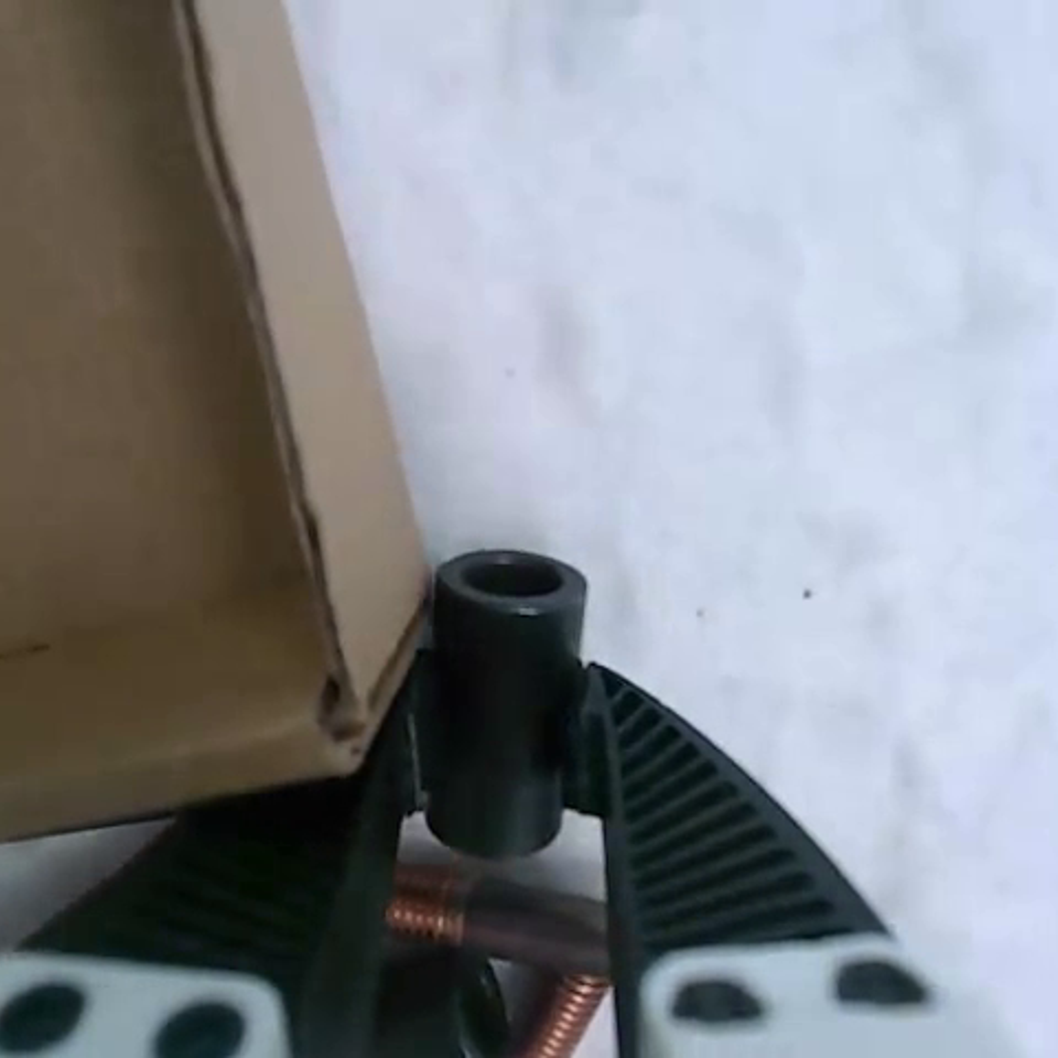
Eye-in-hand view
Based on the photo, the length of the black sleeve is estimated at 38 millimetres.
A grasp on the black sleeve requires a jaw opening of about 19 millimetres.
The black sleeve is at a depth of 114 millimetres.
